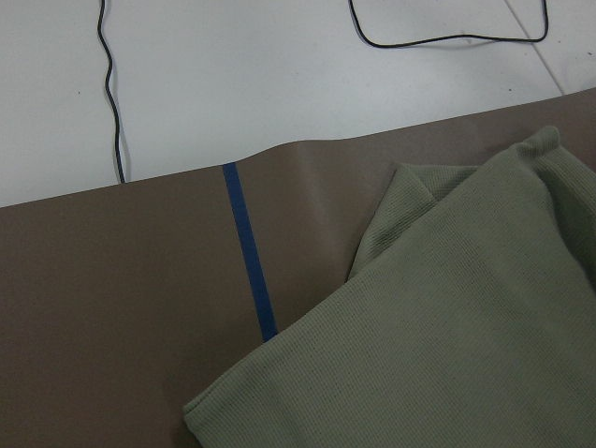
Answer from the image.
Question: The spot at x=147, y=25 is how far from the camera?
Options: 65 inches | 21 inches | 12 inches | 37 inches
Answer: 21 inches

Question: If you stretched a string from the spot at x=210, y=256 straight to the spot at x=452, y=218, how long would it be?
Options: 4 inches | 7 inches | 2 inches
Answer: 7 inches

Question: Need depth of the spot at x=316, y=348 from the camera.
Options: 11 inches | 6 inches
Answer: 11 inches

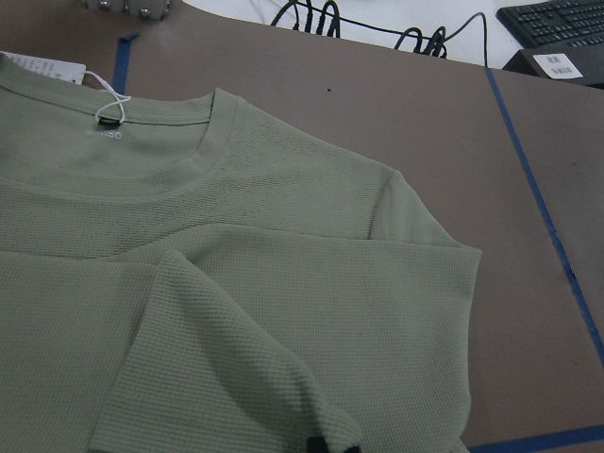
Question: The spot at x=576, y=94 is how far from the camera?
Options: 22 inches | 40 inches
Answer: 22 inches

Question: If you stretched a string from the spot at x=527, y=79 straight to the spot at x=138, y=261, how long would it be?
Options: 20 inches | 12 inches | 7 inches
Answer: 20 inches

Question: Need depth of the spot at x=138, y=261 from the camera.
Options: 11 inches | 22 inches | 16 inches
Answer: 11 inches

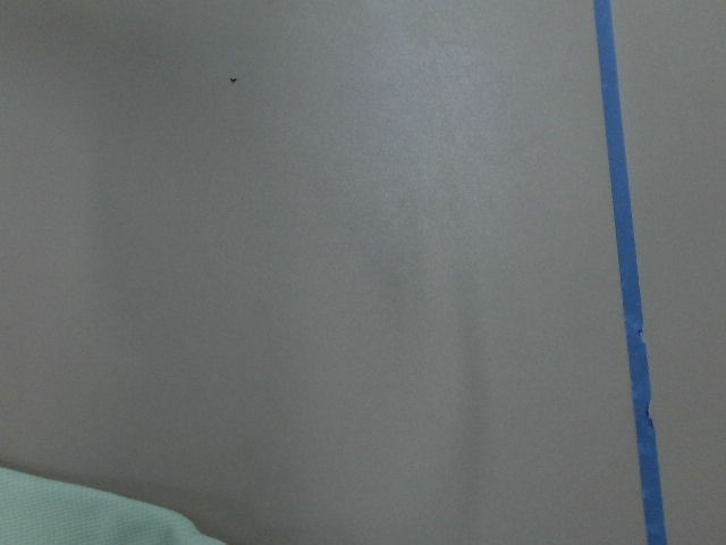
Question: The spot at x=470, y=438 is how far from the camera?
Options: 5 inches | 10 inches
Answer: 10 inches

Question: If you stretched a string from the spot at x=321, y=325 straight to the spot at x=225, y=106, how long would it be?
Options: 20 inches | 13 inches | 8 inches | 5 inches
Answer: 5 inches

Question: Need depth of the spot at x=594, y=67 from the camera.
Options: 12 inches | 6 inches | 23 inches
Answer: 12 inches

